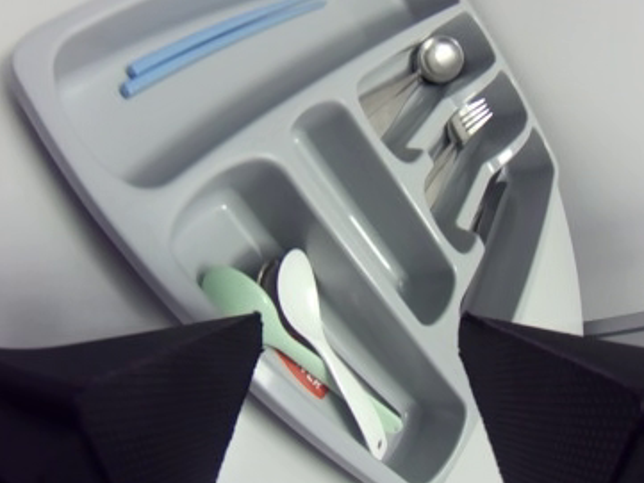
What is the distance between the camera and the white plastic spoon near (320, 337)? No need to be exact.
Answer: 8 inches
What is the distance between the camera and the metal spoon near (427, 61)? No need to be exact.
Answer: 12 inches
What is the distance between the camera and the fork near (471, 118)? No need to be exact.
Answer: 13 inches
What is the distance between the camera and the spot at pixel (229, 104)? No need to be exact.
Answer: 8 inches
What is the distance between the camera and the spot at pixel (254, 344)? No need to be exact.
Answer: 4 inches
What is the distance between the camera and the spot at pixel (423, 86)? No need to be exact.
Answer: 13 inches
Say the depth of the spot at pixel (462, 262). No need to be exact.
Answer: 9 inches
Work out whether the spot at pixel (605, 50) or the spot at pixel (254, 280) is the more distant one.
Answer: The spot at pixel (605, 50)
